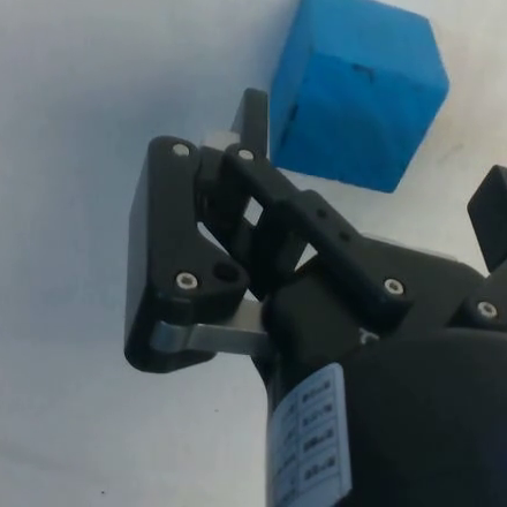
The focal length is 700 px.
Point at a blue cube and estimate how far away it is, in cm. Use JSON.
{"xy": [361, 83], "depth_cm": 23.0}
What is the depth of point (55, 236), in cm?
35.1
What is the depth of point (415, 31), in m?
0.25
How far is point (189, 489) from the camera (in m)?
0.53
